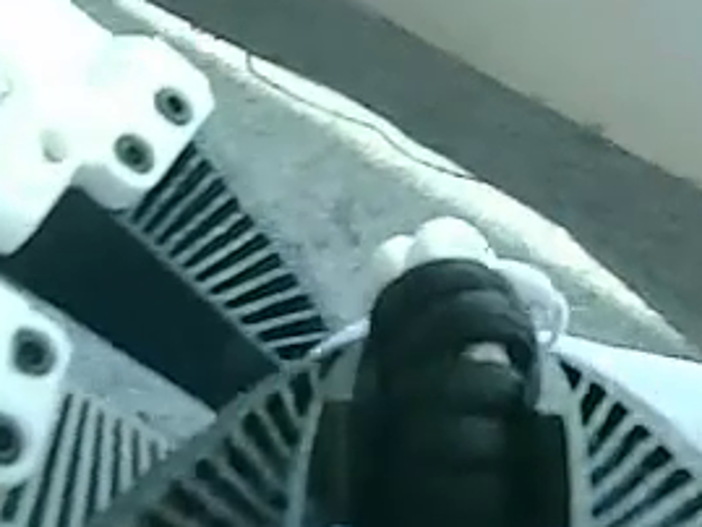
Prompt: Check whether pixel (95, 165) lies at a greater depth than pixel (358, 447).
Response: Yes

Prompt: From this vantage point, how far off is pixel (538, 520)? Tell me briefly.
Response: I'd say 12.1 centimeters.

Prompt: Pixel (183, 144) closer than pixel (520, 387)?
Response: No

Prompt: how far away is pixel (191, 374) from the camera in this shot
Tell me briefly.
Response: Looks like 18.6 centimeters.

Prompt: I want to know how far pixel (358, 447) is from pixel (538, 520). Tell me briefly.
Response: Around 2.0 centimeters.

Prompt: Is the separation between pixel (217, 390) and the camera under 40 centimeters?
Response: Yes

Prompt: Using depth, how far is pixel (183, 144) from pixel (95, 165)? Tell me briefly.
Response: 1.7 centimeters

